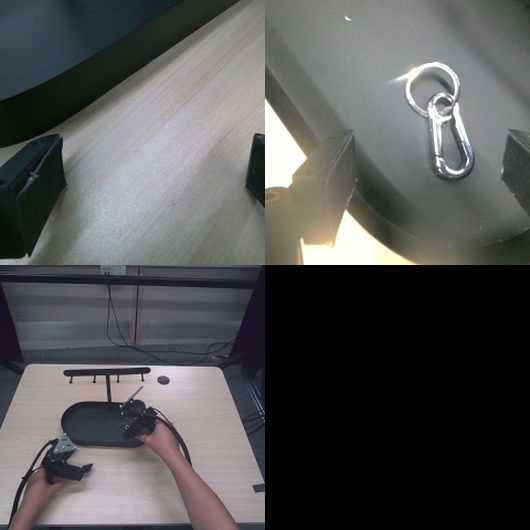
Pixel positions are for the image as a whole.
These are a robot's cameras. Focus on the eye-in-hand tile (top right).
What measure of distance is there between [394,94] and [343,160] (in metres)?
0.068

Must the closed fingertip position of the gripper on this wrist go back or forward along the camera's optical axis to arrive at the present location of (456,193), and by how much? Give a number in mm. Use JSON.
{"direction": "forward", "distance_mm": 24}

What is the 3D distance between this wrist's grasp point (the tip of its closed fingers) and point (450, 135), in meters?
0.032

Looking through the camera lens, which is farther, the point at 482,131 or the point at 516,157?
the point at 482,131

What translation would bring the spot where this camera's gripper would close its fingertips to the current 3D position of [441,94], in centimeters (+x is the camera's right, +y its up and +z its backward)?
(1.2, 2.9, -2.8)

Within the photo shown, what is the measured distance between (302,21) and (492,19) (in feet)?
0.381

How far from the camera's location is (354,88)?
0.143m

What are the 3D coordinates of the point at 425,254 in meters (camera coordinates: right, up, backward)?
(0.014, -0.061, -0.118)

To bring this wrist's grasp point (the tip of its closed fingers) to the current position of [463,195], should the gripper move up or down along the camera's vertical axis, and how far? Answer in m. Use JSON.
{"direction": "down", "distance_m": 0.030}

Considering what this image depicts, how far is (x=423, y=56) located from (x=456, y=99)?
0.033m

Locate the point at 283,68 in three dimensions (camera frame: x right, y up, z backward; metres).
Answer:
(-0.068, 0.039, -0.146)

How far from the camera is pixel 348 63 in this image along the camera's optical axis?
145 millimetres

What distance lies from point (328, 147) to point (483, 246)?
0.102 metres

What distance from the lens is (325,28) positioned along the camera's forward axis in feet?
0.484

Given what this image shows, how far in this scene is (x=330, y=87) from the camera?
0.144 metres

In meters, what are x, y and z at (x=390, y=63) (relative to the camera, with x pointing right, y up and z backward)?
(-0.004, 0.041, -0.144)

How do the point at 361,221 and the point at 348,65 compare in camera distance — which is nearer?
the point at 361,221

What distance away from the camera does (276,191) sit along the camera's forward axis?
2.75 inches

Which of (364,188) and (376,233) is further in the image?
(364,188)

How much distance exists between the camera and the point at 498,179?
0.135 metres

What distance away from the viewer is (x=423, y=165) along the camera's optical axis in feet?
0.452

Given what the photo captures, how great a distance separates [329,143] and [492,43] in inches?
4.45

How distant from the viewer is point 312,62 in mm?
146

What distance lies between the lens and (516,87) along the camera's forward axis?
0.457 feet

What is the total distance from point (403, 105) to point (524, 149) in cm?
7.5
